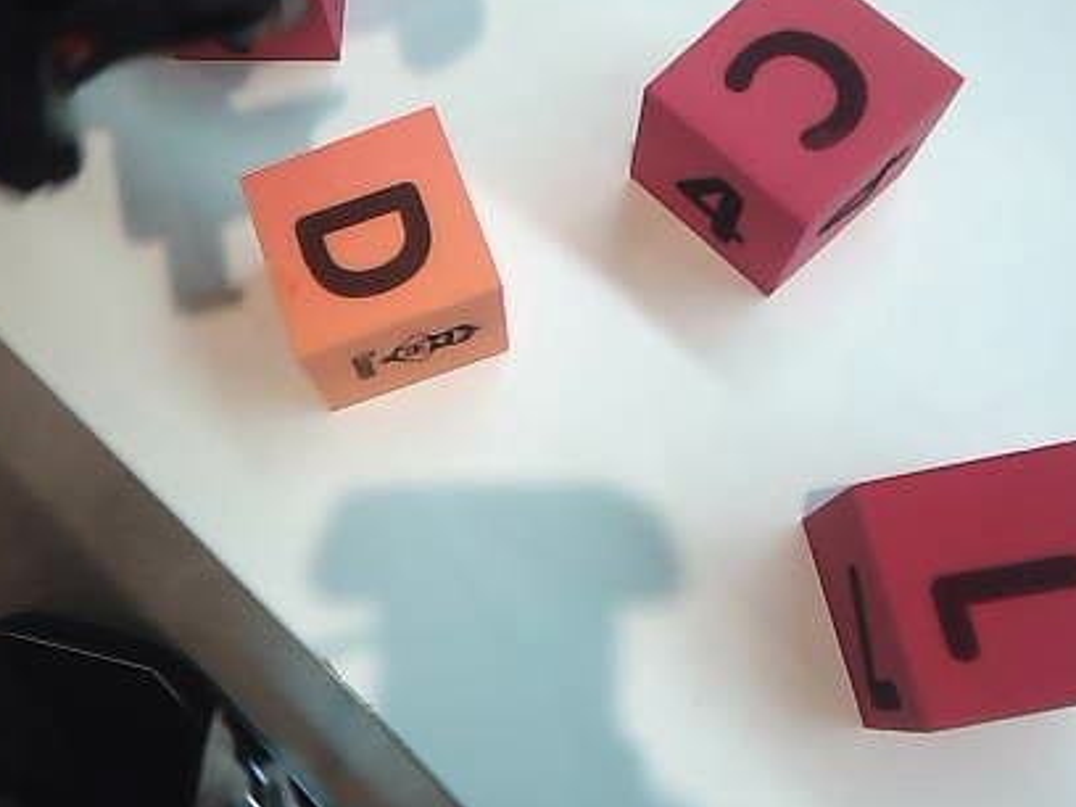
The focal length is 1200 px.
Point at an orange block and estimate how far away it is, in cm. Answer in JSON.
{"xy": [386, 280], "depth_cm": 27.9}
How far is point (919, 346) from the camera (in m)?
0.308
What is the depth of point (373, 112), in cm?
34.9
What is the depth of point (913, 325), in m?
0.309
